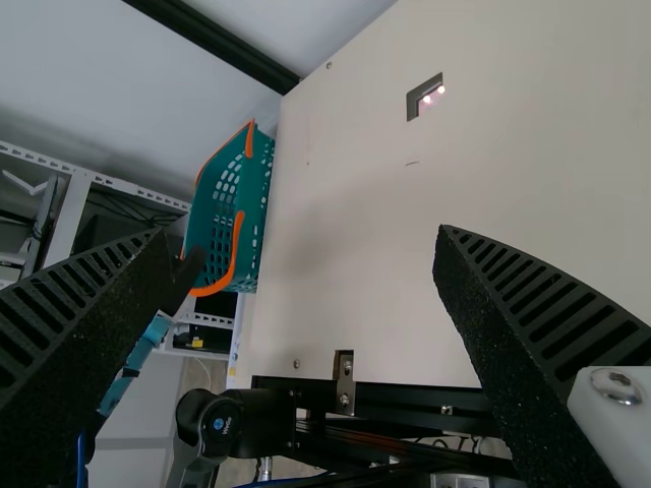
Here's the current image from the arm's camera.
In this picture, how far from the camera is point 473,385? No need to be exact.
40 cm.
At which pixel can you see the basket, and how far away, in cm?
259,188, 83 cm
